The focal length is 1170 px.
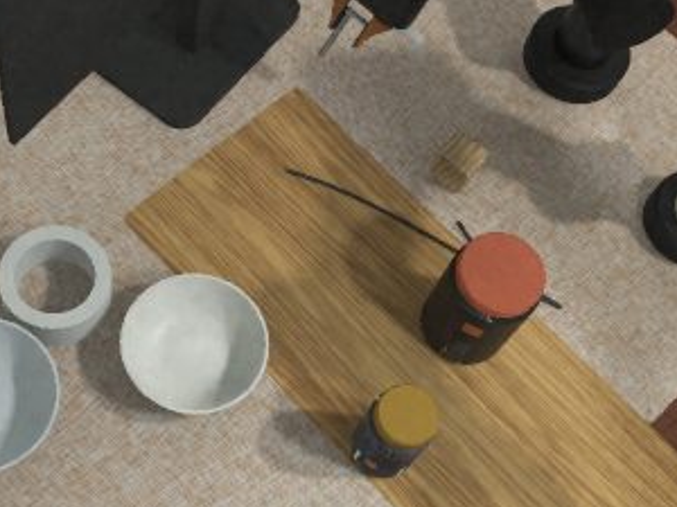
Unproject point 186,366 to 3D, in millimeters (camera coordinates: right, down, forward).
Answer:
(-146, 108, 1110)

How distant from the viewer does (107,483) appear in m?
1.05

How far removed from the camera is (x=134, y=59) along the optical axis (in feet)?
4.05

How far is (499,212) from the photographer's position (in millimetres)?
1247

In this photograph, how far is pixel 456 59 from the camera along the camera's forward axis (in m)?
1.32

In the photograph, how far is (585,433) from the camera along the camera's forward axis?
1.16 metres

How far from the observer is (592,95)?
4.282ft

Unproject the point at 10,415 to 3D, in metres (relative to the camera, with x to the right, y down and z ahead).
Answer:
(-0.303, 0.150, 1.060)

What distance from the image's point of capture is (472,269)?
1.06m

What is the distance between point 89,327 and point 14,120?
0.677 feet

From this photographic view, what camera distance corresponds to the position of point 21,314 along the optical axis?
1.06 meters

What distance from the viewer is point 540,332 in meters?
1.20

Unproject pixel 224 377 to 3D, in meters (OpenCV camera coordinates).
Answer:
(-0.109, 0.119, 1.112)
